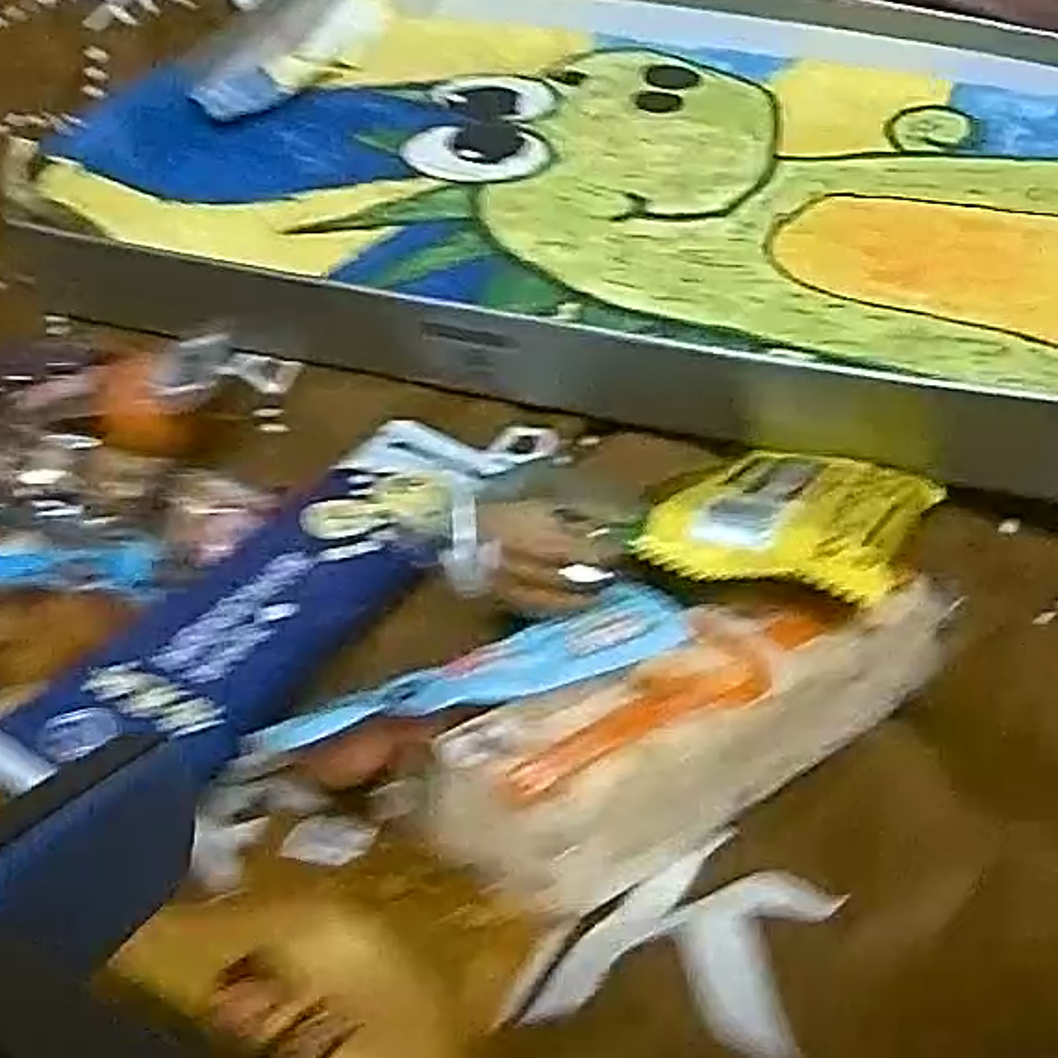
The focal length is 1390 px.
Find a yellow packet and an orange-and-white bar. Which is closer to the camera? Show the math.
Yellow packet: pixel (784, 523), depth ~ 29.5 cm
Orange-and-white bar: pixel (719, 727), depth ~ 26.2 cm
Compare the depths: 26.2 < 29.5
Closer to the camera: orange-and-white bar
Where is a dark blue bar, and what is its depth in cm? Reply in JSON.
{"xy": [210, 643], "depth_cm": 28.5}
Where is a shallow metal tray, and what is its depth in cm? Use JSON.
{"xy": [571, 375], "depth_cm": 38.0}
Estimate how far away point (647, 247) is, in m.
0.460
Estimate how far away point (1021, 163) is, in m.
0.510
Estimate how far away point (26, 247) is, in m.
0.416
